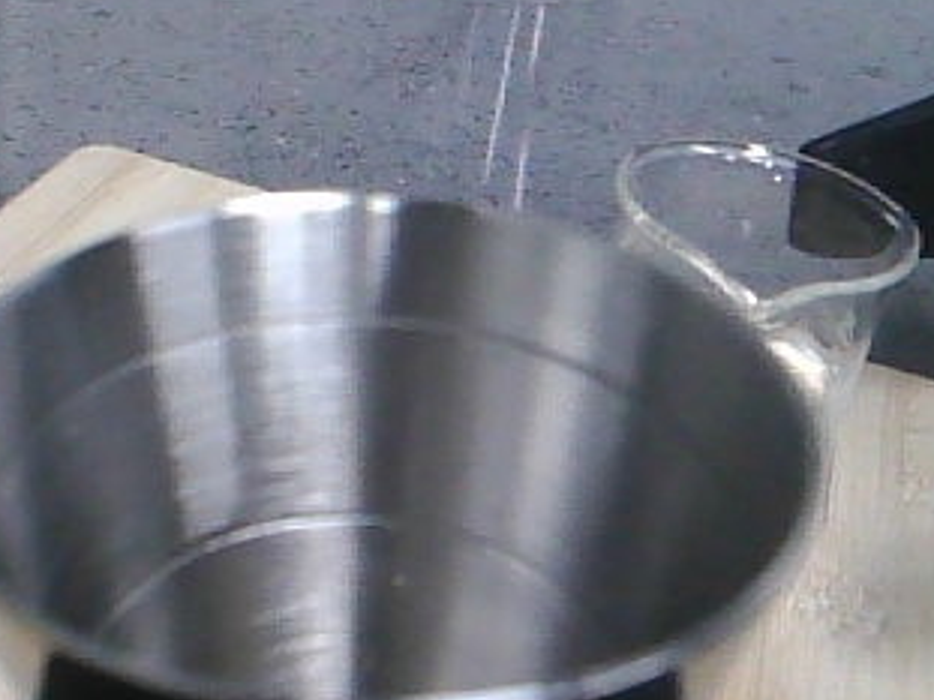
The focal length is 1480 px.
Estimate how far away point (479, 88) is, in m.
0.466
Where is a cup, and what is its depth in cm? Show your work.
Location: (794, 238)
Opposite edges: (661, 145), (877, 317)
Span in pixels = sqrt((877 - 661)**2 + (317 - 145)**2) = 276 px
True span ~ 4.7 cm
Depth = focal length * true span / span in pixels = 1480 * 4.7 / 276 = 25.2 cm
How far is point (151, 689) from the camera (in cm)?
6.2
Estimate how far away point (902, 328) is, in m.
0.373
